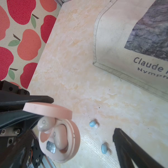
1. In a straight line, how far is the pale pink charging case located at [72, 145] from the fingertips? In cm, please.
0.9 cm
